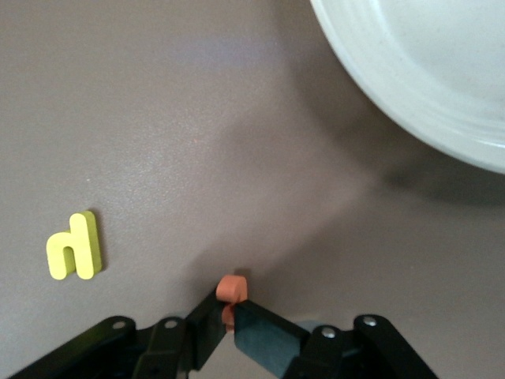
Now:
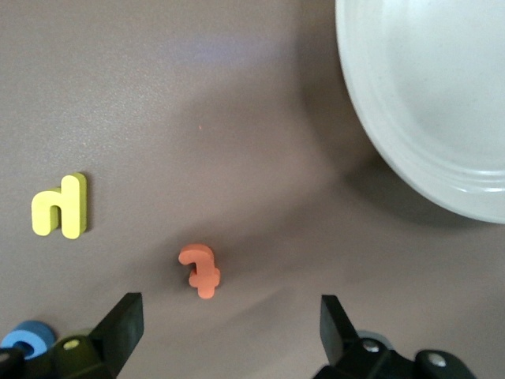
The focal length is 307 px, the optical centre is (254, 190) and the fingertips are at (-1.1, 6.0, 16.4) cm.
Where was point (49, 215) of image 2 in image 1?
[63, 257]
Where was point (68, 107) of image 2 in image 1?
[72, 147]
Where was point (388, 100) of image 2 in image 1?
[396, 65]
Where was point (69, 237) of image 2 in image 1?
[84, 277]
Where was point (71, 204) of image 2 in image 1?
[82, 243]
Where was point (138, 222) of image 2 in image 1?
[152, 253]
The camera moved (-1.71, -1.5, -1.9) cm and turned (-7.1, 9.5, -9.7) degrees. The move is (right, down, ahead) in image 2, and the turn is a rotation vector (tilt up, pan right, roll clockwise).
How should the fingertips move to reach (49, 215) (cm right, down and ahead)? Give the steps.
Same point in image 1: (63, 257)
Lens distortion: small
With the camera's turn undone = (63, 257) rotated by (7.1, -9.5, 9.7) degrees = (-20, 183)
Shift in x = -20 − 49 = -69 px
Pixels from centre = -20 − 254 = -274 px
Depth = (focal length × move right − pixels from centre × move ahead) ÷ shift = (307 × (-1.71) − (-274) × (-1.9)) ÷ (-69) = (-524.97 − 520.6) ÷ (-69) = -1045.57 ÷ (-69) = 15.2 cm
Right of the camera ≈ -10.3 cm
Down from the camera ≈ 1.2 cm
From the fingertips = (right, down, depth) − fingertips = (-10.3, 1.2, 15.2) − (-1.1, 6.0, 16.4) = (-9.2, -4.8, -1.2) cm
Between the fingers? no
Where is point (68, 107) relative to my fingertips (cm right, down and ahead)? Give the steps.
Same point in image 1: (72, 147)
Lens distortion: small
With the camera's turn undone = (72, 147) rotated by (7.1, -9.5, 9.7) degrees = (2, 59)
Shift in x = 2 − 68 = -66 px
Pixels from centre = 2 − 254 = -252 px
Depth = (focal length × move right − pixels from centre × move ahead) ÷ shift = (307 × (-1.71) − (-252) × (-1.9)) ÷ (-66) = (-524.97 − 478.8) ÷ (-66) = -1003.77 ÷ (-66) = 15.2 cm
Right of the camera ≈ -9.4 cm
Down from the camera ≈ -4.2 cm
From the fingertips = (right, down, depth) − fingertips = (-9.4, -4.2, 15.2) − (-1.1, 6.0, 16.4) = (-8.3, -10.2, -1.2) cm
Between the fingers? no
